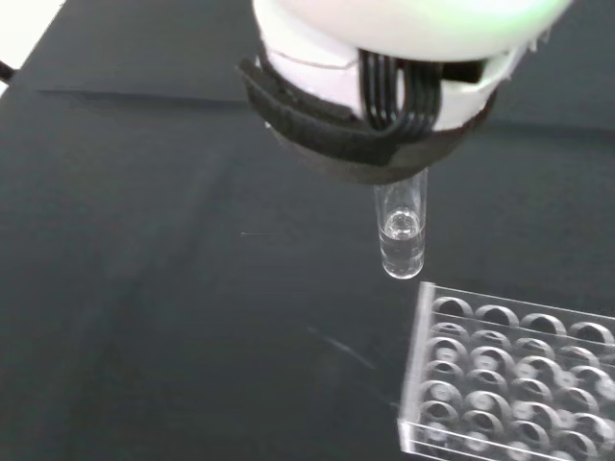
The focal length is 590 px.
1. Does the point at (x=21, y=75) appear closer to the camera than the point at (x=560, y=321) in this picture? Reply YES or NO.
NO
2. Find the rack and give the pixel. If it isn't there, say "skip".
(x=509, y=383)
